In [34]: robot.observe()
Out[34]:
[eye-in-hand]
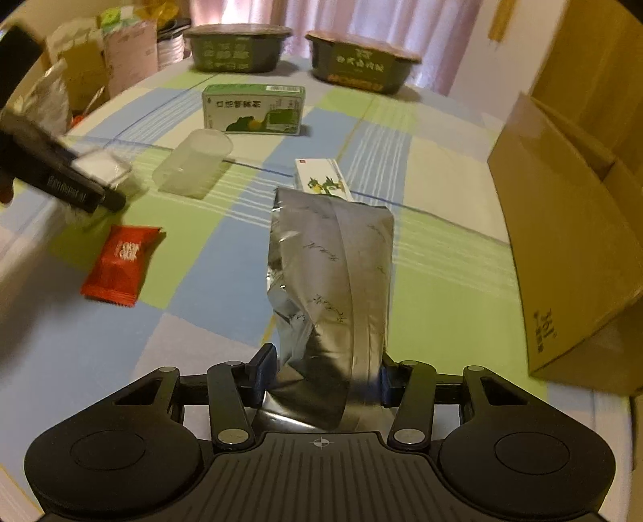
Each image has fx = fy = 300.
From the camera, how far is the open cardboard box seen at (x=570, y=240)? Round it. The depth is 17 cm.
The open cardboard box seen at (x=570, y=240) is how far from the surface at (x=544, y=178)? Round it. roughly 9 cm
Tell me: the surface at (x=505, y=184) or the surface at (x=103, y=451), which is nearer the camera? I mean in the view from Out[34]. Closer: the surface at (x=103, y=451)
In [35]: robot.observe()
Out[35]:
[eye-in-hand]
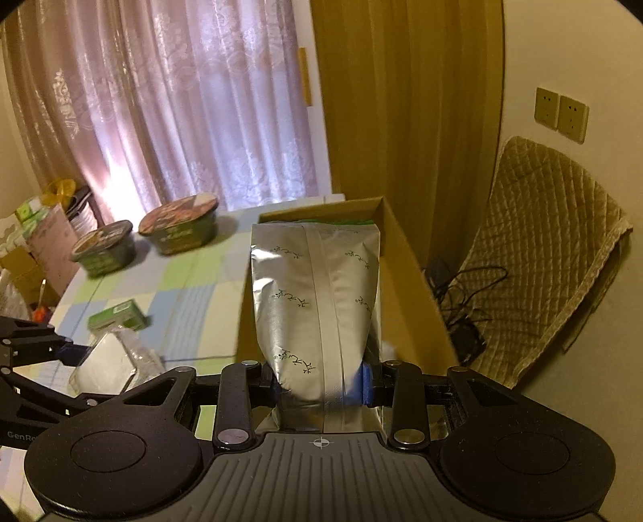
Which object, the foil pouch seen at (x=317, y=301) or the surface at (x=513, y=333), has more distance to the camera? The surface at (x=513, y=333).
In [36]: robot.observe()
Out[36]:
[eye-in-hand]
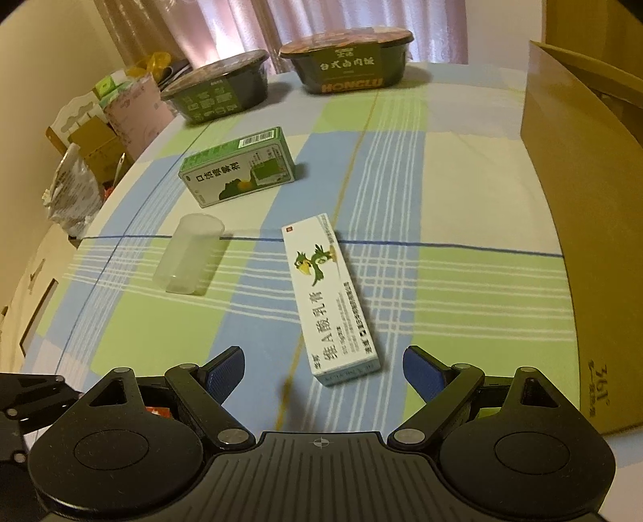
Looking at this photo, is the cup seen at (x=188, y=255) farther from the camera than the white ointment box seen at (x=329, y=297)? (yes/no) Yes.
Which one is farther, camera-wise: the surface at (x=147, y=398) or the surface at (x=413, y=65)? The surface at (x=413, y=65), I'd say.
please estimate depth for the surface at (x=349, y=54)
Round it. 34 cm from the camera.
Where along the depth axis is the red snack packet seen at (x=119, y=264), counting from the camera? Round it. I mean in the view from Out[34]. That's 18 cm.
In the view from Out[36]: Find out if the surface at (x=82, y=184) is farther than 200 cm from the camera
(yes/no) No.
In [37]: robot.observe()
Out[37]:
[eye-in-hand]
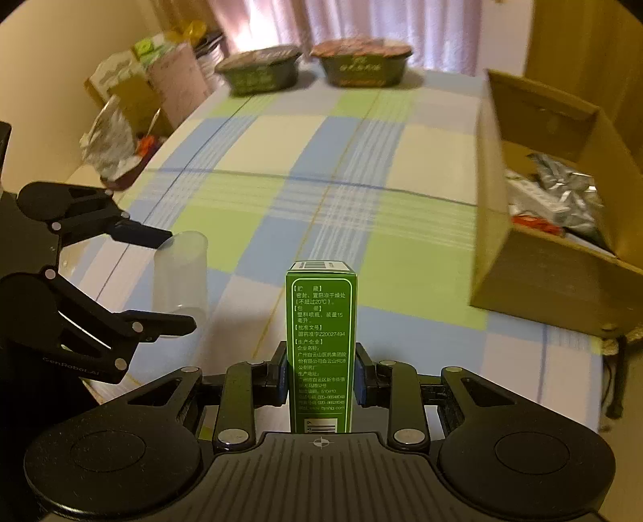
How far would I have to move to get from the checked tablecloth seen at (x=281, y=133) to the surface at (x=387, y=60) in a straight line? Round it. Approximately 26 cm.
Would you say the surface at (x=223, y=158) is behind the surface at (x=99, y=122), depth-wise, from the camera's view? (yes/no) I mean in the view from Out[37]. No.
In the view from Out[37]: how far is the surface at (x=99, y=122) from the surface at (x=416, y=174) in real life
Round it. Close to 123 cm.
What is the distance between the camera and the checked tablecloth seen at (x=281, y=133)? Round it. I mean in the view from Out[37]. 50 cm from the camera.
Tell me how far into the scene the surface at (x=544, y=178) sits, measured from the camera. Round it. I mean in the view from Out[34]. Depth: 22 cm.
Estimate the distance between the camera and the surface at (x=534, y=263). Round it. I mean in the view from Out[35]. 57 cm, roughly.
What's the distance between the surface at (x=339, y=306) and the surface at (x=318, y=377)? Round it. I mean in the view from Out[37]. Roughly 3 cm.
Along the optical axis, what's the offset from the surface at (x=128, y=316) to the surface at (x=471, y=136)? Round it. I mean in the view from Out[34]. About 26 cm.
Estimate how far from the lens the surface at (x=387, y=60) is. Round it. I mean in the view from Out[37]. That's 47 cm.
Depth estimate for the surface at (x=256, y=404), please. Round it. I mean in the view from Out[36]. The depth is 19 cm.
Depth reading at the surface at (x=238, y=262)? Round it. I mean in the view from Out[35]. Maybe 62 cm.
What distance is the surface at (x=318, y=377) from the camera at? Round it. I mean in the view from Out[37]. Looks like 12 cm.
